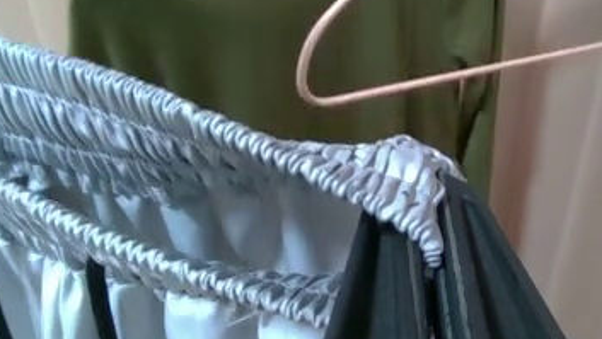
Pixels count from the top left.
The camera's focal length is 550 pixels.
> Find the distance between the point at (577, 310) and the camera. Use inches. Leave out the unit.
27.2
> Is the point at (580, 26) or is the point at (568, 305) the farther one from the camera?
point at (568, 305)
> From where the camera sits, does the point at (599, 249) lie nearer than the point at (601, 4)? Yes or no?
no
